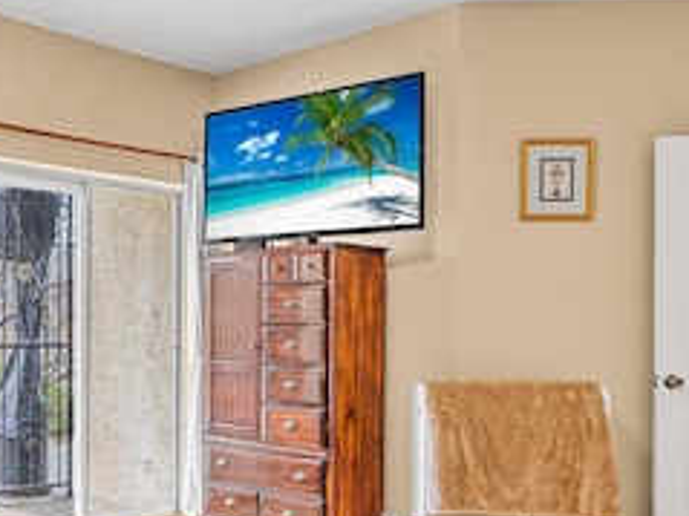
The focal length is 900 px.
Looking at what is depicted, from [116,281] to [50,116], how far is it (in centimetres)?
103

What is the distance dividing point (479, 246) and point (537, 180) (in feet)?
1.34

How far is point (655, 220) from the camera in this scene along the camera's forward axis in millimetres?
4513

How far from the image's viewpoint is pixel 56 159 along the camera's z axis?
455 cm

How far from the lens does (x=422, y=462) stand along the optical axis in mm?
4157

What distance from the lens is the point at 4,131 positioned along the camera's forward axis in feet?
14.0

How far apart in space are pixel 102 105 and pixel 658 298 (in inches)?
115

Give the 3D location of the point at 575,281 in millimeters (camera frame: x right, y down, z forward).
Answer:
(1048, 124, 4553)

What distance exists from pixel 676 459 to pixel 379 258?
1634mm

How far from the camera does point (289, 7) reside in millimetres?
4469

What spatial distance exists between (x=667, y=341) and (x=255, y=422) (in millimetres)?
1951

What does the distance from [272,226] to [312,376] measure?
38.6 inches

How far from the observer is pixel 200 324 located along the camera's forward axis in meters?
5.17

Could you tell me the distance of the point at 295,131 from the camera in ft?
16.2

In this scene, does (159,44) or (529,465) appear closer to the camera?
(529,465)

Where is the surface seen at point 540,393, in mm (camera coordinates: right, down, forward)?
(842, 618, 4236)

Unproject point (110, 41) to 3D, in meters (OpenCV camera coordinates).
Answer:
(-1.27, -1.17, 4.78)

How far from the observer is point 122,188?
5048 mm

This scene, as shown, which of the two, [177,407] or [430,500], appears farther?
[177,407]

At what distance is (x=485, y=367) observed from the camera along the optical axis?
447 centimetres
